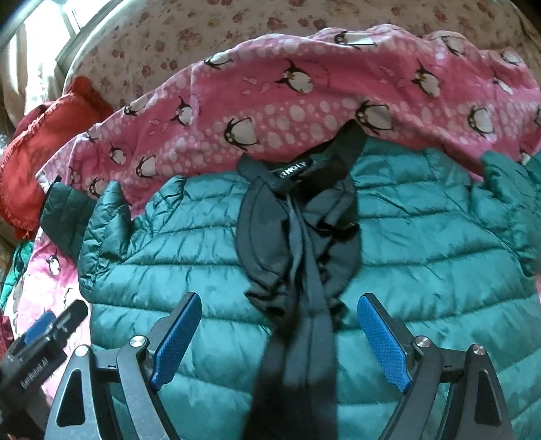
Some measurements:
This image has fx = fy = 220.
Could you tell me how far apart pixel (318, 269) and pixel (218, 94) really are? 28.1 centimetres
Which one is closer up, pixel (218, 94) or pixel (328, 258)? Pixel (328, 258)
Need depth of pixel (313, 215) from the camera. 19.0 centimetres
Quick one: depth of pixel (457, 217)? 15.1 centimetres
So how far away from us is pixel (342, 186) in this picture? 22.9 centimetres
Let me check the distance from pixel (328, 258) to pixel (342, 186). 10.0 centimetres
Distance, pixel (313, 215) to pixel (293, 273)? 5.9 centimetres
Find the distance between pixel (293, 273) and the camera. 15.4 centimetres
